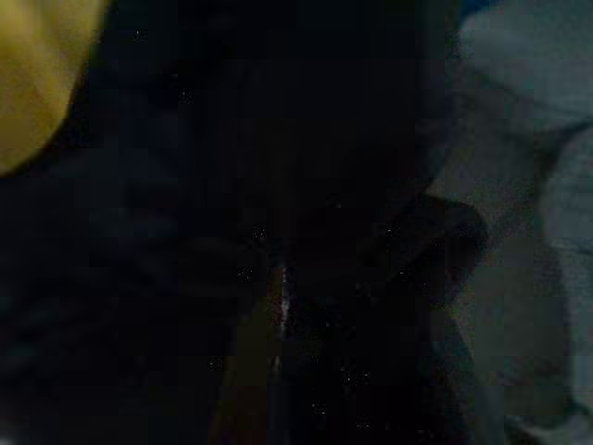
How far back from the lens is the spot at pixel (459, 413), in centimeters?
Estimated at 6 centimeters.
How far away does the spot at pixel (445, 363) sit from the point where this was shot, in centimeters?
Looks like 6 centimeters.
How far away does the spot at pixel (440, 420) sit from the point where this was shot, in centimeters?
I'd say 6 centimeters.
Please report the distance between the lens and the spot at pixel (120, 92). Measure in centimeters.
I'd estimate 11 centimeters.
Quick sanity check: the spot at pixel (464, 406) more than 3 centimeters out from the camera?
yes
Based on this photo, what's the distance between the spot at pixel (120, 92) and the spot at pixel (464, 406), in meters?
That's roughly 0.11 meters.
